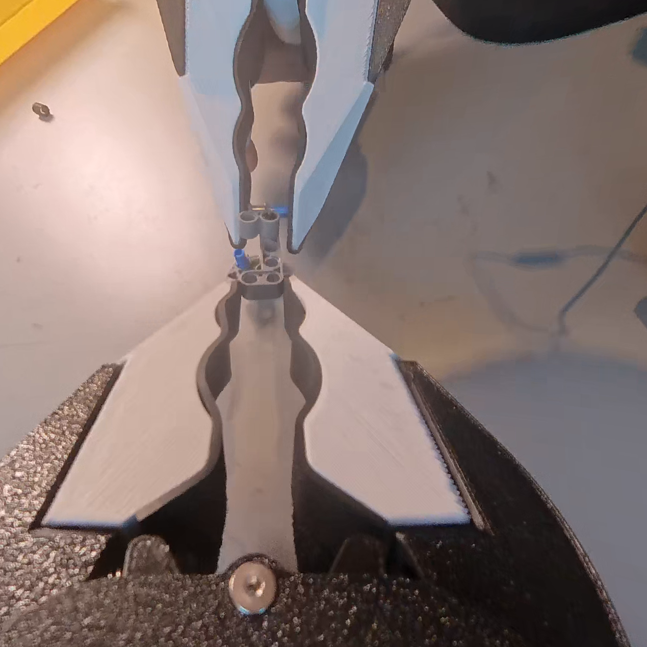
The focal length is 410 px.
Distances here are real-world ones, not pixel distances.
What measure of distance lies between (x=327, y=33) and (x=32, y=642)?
175mm

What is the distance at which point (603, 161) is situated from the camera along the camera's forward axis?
8.36 inches

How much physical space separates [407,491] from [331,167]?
12.3cm

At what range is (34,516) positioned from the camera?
5.8 centimetres

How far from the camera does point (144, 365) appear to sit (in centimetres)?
9.0

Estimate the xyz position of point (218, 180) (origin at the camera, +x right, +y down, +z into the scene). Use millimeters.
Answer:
(-42, -55, 155)

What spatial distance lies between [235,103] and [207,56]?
1.9 centimetres

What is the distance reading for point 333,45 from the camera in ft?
0.479

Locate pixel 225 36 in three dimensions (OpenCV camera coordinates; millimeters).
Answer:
(-36, -102, 144)

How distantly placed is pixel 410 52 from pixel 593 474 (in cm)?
23.9

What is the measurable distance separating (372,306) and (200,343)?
0.101m

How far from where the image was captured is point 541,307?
182 millimetres

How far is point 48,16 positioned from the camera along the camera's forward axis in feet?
0.971

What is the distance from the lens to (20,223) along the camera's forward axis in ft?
0.713

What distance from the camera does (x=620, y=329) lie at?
0.177 metres

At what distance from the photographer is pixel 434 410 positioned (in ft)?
0.289

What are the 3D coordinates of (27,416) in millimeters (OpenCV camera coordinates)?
(-135, 42, 168)
